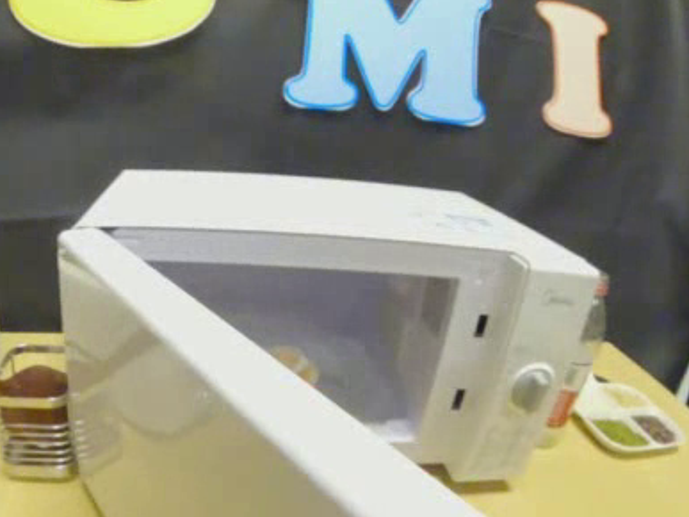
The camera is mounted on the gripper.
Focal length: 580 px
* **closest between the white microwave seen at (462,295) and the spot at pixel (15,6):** the white microwave seen at (462,295)
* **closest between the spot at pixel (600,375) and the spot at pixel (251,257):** the spot at pixel (251,257)
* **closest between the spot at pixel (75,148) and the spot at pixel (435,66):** the spot at pixel (75,148)
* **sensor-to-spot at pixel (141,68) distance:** 75.4 centimetres
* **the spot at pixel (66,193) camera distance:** 74.3 centimetres
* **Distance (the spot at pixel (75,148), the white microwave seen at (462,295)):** 58.8 centimetres
